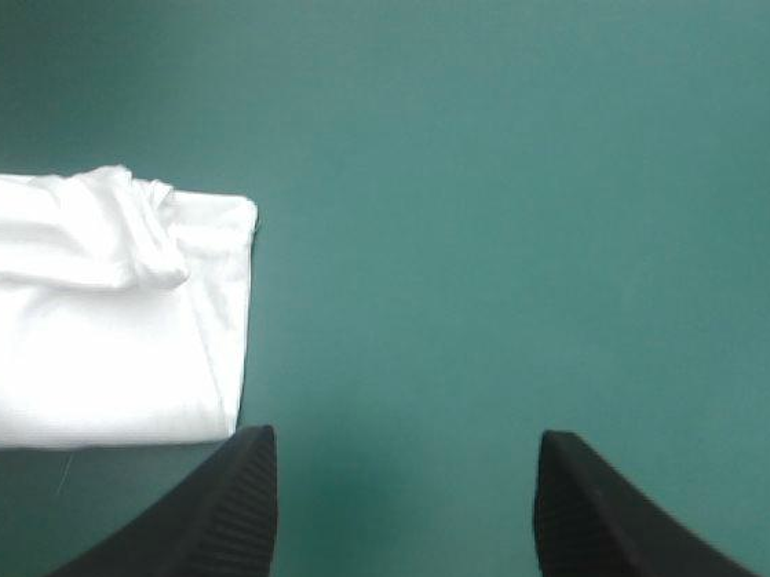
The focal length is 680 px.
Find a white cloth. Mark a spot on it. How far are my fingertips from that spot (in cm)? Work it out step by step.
Where the fingertips would meet: at (406, 477), depth ≈ 12.2 cm
White cloth: at (105, 281), depth ≈ 32.3 cm
Forward = object depth − fingertip depth = 32.3 − 12.2 = 20.1 cm
Right of the fingertips ≈ -14.0 cm
Down from the fingertips ≈ -4.0 cm
Straight-line distance = √(forward² + right² + down²) = √(20.1² + (-14.0)² + (-4.0)²) = 24.8 cm
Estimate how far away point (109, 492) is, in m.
0.304
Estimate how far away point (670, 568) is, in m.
0.077
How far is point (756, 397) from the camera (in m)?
0.342
